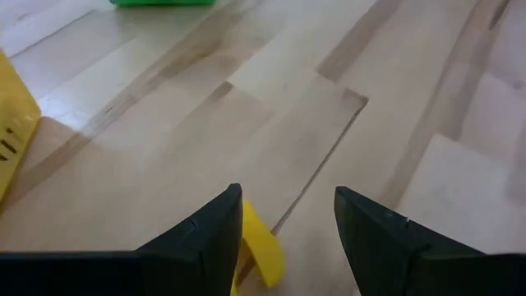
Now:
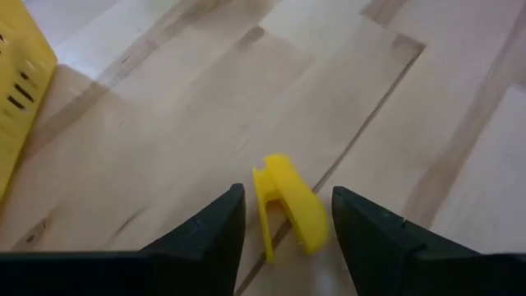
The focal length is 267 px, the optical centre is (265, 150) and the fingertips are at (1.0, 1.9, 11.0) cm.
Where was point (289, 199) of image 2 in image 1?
[251, 239]
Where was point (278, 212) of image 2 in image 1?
[243, 250]
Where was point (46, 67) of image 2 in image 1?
[30, 121]
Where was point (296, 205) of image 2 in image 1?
[256, 244]
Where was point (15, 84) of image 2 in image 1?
[1, 139]
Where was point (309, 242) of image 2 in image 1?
[268, 278]
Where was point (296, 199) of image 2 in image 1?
[257, 239]
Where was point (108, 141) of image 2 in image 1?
[90, 186]
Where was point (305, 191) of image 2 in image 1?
[265, 232]
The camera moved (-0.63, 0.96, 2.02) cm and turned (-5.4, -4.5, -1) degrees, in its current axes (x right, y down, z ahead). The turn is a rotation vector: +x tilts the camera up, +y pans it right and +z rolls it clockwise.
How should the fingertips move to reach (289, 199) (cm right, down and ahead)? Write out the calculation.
Match in image 1: (251, 239)
Lens distortion: small
Corrected for the turn = (251, 239) rotated by (5.4, 4.5, 1) degrees = (271, 212)
Parallax in x = 271 − 289 = -18 px
Pixels from centre = 271 − 265 = 6 px
Depth = (focal length × move right − pixels from centre × move ahead) ÷ parallax = (267 × (-0.63) − 6 × 2.02) ÷ (-18) = (-168.21 − 12.12) ÷ (-18) = -180.33 ÷ (-18) = 10.0 cm
Right of the camera = (x − centre x) × depth ÷ focal length = (289 − 265) × 10.0 ÷ 267 = 0.9 cm
Down from the camera = (y − centre y) × depth ÷ focal length = (199 − 150) × 10.0 ÷ 267 = 1.8 cm
Offset = (right, down, depth) − fingertips = (0.9, 1.8, 10.0) − (1.0, 1.9, 11.0) = (-0.1, -0.1, -1.0) cm
If I closed now, would that point be between the fingertips? yes
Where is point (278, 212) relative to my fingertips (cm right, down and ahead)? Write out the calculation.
Match in image 1: (243, 250)
Lens distortion: small
Corrected for the turn = (243, 250) rotated by (5.4, 4.5, 1) degrees = (263, 222)
Parallax in x = 263 − 278 = -15 px
Pixels from centre = 263 − 265 = -2 px
Depth = (focal length × move right − pixels from centre × move ahead) ÷ parallax = (267 × (-0.63) − (-2) × 2.02) ÷ (-15) = (-168.21 − (-4.04)) ÷ (-15) = -164.17 ÷ (-15) = 10.9 cm
Right of the camera = (x − centre x) × depth ÷ focal length = (278 − 265) × 10.9 ÷ 267 = 0.5 cm
Down from the camera = (y − centre y) × depth ÷ focal length = (212 − 150) × 10.9 ÷ 267 = 2.5 cm
Offset = (right, down, depth) − fingertips = (0.5, 2.5, 10.9) − (1.0, 1.9, 11.0) = (-0.5, 0.6, -0.1) cm
If I closed now, would that point be between the fingertips? yes
